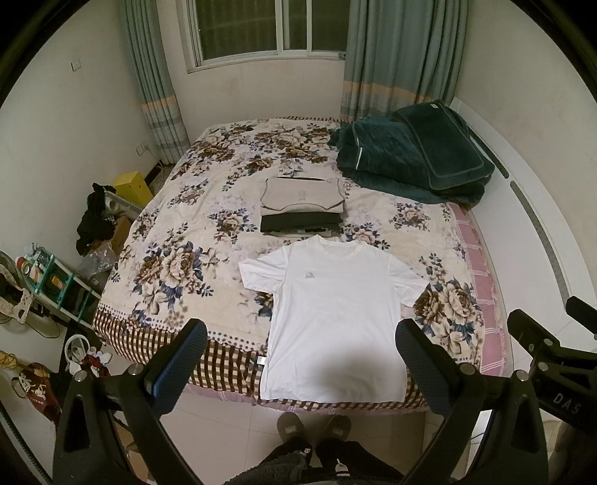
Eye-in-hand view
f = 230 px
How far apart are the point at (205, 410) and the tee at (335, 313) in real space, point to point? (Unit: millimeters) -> 930 millimeters
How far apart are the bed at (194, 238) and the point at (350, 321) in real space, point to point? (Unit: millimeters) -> 713 millimeters
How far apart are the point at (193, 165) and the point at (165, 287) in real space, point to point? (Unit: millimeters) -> 820 millimeters
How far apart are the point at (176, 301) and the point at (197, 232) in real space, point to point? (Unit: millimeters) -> 325 millimeters
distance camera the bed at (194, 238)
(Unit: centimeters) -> 92.2 centimeters
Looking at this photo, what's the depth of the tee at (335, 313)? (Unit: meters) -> 0.743 meters
